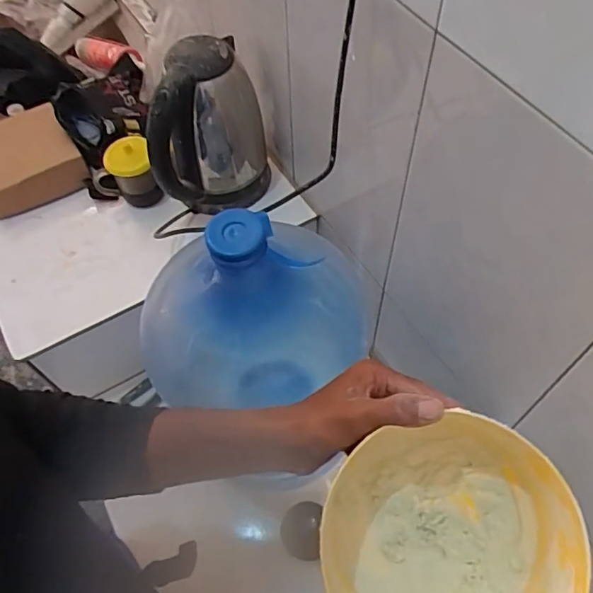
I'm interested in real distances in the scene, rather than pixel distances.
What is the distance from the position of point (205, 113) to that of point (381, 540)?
2.044ft

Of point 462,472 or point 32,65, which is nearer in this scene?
point 462,472

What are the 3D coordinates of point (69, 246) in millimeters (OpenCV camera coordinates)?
(-360, -79, 870)

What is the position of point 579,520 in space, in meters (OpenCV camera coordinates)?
(0.187, 0.148, 0.363)

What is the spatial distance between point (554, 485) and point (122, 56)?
3.383 feet

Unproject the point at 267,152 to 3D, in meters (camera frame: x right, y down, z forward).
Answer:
(-0.052, -0.253, 0.963)

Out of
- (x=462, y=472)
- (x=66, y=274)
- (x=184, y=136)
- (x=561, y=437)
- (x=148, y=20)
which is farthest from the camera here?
(x=148, y=20)

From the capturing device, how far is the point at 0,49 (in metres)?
0.997

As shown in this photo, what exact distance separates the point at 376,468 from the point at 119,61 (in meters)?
0.934

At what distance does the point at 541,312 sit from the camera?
526mm

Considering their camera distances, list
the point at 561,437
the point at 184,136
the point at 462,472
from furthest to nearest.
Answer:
the point at 184,136, the point at 561,437, the point at 462,472

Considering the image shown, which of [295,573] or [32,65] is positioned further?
[32,65]

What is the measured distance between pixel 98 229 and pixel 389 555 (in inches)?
26.98

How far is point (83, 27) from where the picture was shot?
121.4 centimetres

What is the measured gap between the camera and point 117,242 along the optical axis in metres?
0.879

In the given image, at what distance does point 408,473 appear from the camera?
1.480 feet

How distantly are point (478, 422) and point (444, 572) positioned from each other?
0.118 m

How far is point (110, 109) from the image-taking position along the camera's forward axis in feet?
3.201

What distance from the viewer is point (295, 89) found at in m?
0.862

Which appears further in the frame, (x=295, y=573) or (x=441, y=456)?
(x=295, y=573)

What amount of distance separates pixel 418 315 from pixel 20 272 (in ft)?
1.987

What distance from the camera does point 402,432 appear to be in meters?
0.463

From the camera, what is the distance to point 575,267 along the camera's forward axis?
482 mm
